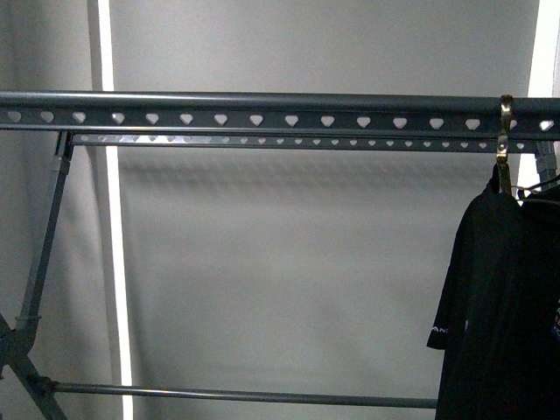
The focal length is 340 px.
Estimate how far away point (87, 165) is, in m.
1.185
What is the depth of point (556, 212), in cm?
67.4
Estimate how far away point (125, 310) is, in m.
1.467
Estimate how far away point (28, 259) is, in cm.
105.0
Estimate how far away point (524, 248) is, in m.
0.660
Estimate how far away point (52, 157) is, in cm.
107.9
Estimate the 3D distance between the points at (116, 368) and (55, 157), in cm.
83.7
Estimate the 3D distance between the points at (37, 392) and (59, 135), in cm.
77.0
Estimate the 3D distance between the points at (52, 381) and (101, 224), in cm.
53.2
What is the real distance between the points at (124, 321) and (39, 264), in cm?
59.9
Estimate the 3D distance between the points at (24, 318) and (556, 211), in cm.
131.2
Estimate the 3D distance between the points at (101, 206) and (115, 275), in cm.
28.5
